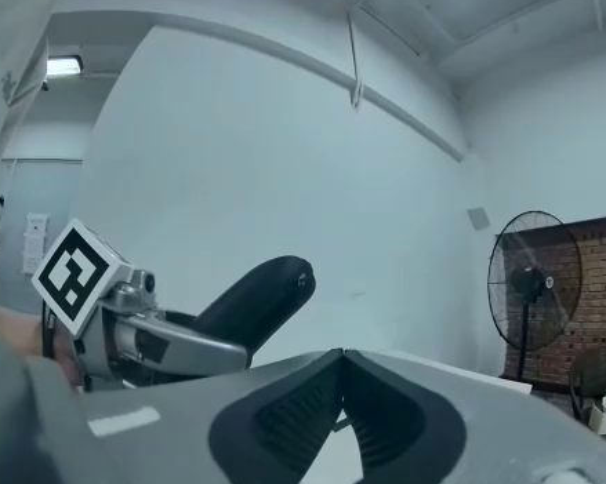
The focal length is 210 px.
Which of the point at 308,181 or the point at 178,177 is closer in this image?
the point at 178,177

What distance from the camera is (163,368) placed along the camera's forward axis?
127 millimetres

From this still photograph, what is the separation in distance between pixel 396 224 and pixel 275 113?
729 mm

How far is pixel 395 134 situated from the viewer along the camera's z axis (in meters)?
1.058

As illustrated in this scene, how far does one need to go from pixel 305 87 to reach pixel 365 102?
0.360 m

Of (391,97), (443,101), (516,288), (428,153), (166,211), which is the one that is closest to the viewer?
(166,211)

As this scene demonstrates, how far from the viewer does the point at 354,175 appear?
34.41 inches

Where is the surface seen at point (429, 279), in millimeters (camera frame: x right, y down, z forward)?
(694, 204, 998)

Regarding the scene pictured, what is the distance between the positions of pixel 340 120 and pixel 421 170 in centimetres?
60.9

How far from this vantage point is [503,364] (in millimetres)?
1045

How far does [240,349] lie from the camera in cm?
15.5

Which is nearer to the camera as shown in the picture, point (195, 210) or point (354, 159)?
point (195, 210)

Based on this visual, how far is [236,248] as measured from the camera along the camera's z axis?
64.4 centimetres

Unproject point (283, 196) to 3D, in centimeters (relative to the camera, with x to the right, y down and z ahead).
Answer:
(-6.9, -15.9, 73.1)

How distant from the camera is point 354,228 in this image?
833 millimetres

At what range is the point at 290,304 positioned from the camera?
0.174m

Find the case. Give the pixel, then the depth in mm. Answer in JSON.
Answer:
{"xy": [258, 295], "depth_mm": 168}

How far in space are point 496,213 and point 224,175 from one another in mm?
1850
